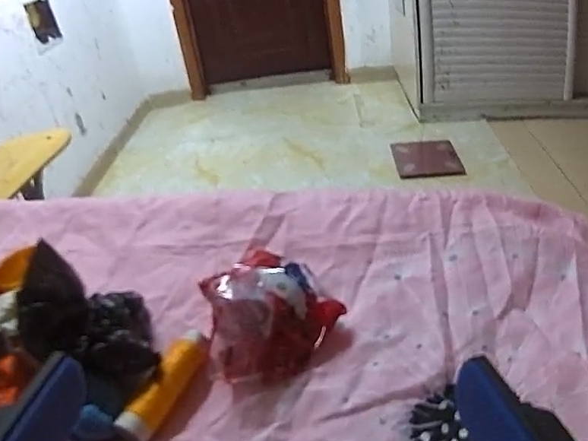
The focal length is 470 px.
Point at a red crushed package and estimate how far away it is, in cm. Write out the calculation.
Position in the image: (271, 314)
Edge pixels: (216, 363), (308, 269)
Apparent size = √((308 − 216)² + (363 − 269)²) = 132 px
True size ≈ 5.8 cm
Depth = focal length × true size ÷ apparent size = 470 × 5.8 ÷ 132 = 20.7 cm
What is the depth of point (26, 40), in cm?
147.8
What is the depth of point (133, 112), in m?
2.46
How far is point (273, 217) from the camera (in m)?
0.27
